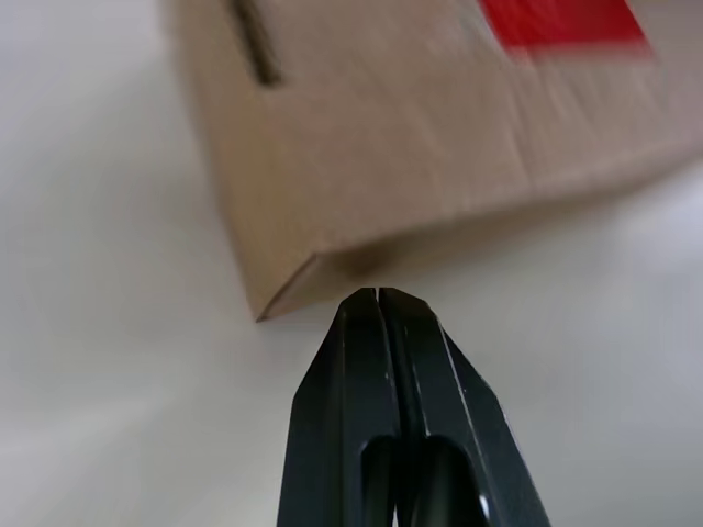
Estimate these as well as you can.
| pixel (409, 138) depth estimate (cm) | 7 |
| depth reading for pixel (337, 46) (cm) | 7 |
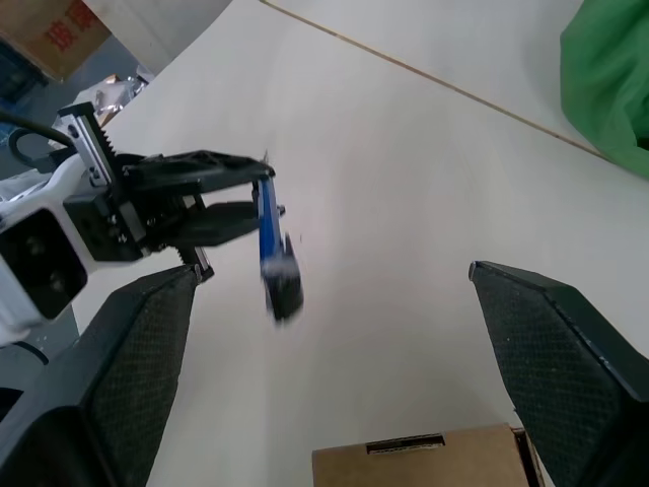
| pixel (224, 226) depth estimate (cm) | 18 |
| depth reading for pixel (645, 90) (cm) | 21 |
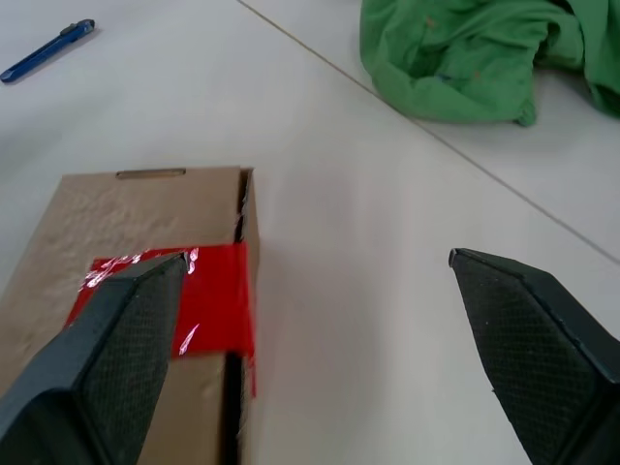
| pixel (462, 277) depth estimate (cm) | 10 |
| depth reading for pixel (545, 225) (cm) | 24 |
